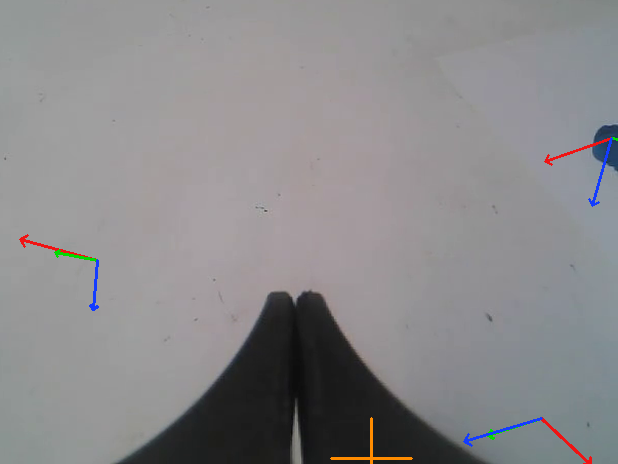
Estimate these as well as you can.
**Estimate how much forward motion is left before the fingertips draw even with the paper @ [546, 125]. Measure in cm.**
22.1cm.

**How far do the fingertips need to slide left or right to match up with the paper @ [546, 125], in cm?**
Right 16.4cm.

